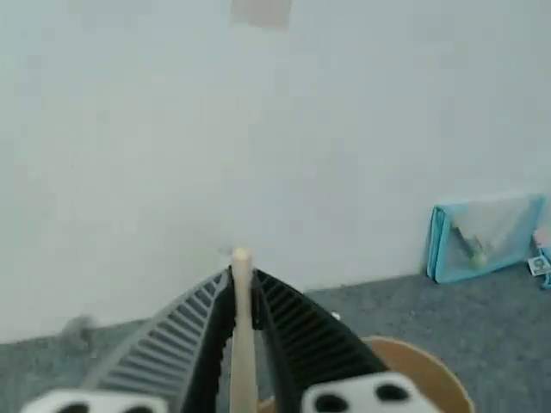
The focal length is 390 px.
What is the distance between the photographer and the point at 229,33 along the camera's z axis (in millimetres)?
337

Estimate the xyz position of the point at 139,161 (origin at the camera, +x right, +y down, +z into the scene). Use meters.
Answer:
(-0.128, -0.045, 0.374)

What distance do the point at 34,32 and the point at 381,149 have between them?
34.5 cm

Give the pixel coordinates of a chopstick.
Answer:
[242,344]

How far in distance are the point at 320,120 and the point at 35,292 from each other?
1.156 ft

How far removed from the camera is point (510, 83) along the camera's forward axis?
44.6cm

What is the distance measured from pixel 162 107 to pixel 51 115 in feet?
0.298

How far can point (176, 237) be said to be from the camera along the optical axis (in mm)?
431

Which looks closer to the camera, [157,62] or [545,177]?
[157,62]

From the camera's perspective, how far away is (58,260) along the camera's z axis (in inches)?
15.94

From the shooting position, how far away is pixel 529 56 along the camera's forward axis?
43.3 centimetres

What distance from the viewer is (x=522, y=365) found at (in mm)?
400

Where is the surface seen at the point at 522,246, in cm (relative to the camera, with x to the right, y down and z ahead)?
(35.7, 5.6, 56.0)

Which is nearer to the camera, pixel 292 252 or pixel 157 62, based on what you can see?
pixel 157 62

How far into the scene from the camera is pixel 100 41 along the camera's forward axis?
0.311 m

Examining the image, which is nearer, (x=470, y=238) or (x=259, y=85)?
(x=259, y=85)

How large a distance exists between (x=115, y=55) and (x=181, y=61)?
0.052 m

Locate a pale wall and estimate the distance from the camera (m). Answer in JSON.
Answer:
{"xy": [276, 130], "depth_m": 0.398}

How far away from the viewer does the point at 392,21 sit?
36.8 cm
